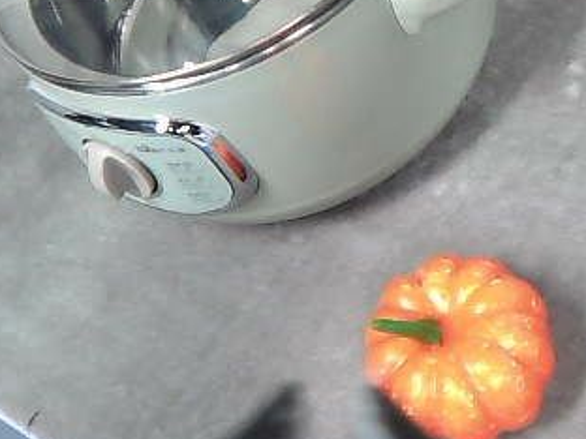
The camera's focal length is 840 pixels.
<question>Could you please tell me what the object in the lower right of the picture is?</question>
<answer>An orange pumpkin</answer>
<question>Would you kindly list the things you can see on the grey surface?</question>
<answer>An electric pot and a pumpkin</answer>
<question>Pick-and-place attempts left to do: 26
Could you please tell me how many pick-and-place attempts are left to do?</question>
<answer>26 attempts</answer>
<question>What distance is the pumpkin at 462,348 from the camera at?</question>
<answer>33.7 centimeters</answer>
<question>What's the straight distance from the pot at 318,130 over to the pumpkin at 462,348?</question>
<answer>11.8 centimeters</answer>
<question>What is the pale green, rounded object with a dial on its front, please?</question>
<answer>It looks like an electric cooking pot.</answer>
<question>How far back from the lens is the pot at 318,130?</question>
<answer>38.3 centimeters</answer>
